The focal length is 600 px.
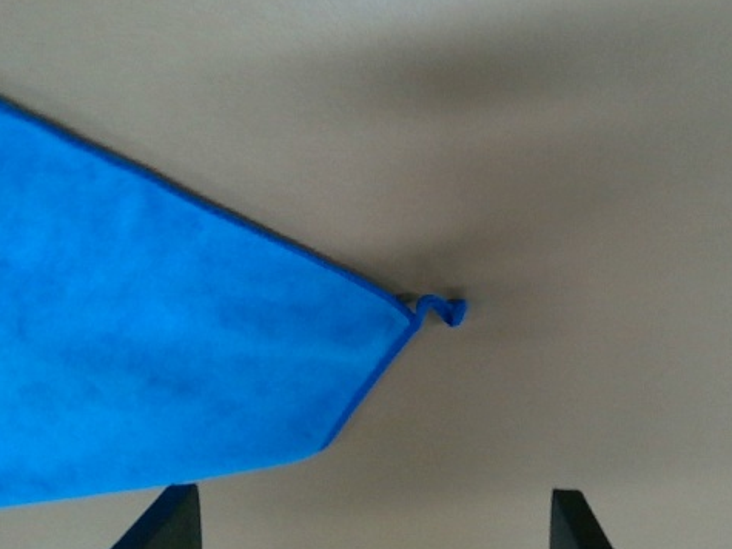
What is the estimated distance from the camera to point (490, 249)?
28.5 cm

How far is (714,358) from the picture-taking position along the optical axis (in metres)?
0.297

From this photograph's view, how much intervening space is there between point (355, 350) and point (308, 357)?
0.083ft

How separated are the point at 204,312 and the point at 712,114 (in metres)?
0.258

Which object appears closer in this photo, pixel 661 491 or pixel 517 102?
pixel 517 102

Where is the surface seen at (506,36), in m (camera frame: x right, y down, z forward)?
(0.058, -0.099, 0.244)

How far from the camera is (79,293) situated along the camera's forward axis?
313mm

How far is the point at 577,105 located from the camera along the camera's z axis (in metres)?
0.253

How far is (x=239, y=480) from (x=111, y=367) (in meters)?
0.099

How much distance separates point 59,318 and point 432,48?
0.230 meters

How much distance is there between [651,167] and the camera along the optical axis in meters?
0.260

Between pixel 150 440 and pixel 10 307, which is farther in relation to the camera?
pixel 150 440

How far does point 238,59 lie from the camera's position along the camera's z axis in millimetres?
261

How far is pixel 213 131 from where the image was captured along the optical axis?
0.276 metres

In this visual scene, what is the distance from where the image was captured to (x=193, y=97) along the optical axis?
270 millimetres

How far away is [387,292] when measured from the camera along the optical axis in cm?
29.7

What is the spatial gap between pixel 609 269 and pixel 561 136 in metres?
0.071

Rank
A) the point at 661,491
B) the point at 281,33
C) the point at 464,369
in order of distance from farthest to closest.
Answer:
the point at 661,491 → the point at 464,369 → the point at 281,33

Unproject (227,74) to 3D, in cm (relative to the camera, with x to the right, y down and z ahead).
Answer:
(-5.9, -8.6, 26.4)

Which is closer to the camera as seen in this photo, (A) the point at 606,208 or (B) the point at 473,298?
(A) the point at 606,208

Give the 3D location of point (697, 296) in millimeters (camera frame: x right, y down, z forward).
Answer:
(166, 11, 284)

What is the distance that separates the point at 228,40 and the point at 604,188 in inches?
6.99

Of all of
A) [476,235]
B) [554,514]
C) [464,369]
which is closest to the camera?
[554,514]
